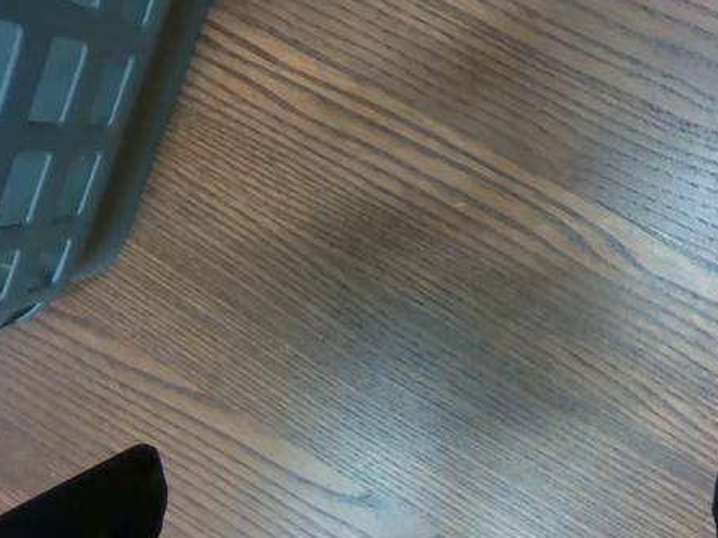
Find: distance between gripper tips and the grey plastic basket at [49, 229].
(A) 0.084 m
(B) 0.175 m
B
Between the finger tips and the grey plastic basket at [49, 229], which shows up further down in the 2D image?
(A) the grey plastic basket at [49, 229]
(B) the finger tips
B
